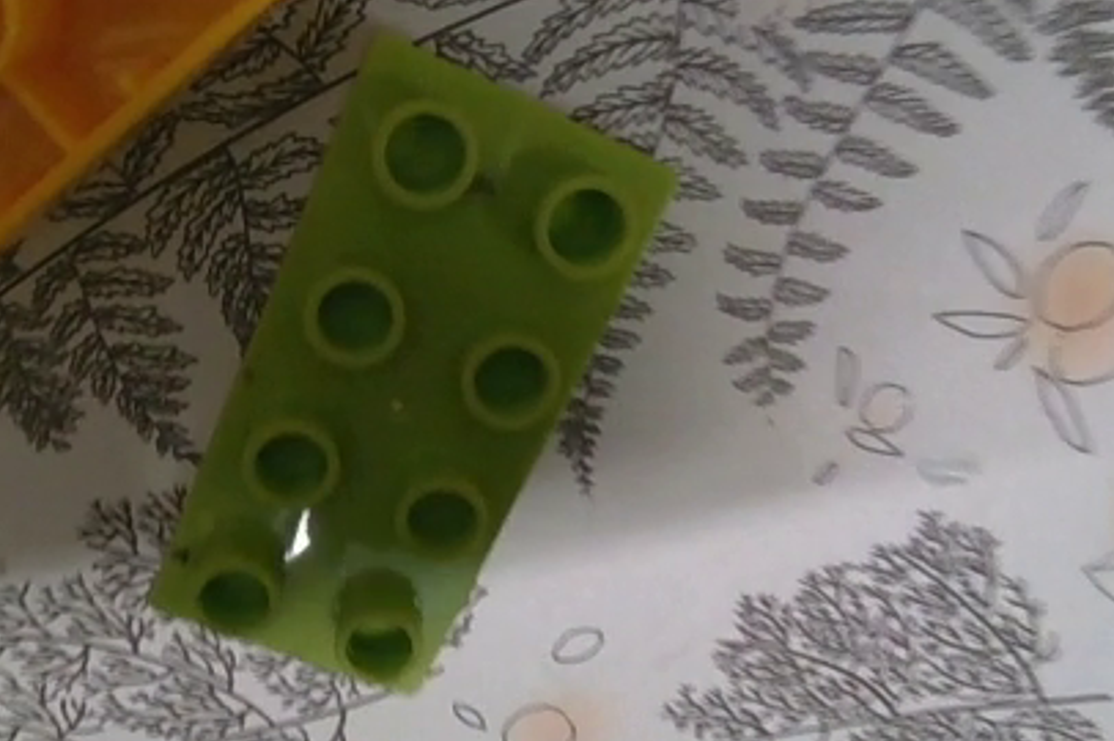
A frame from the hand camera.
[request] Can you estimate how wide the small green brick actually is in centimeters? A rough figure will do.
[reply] 3
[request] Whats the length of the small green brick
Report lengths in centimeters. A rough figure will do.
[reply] 6
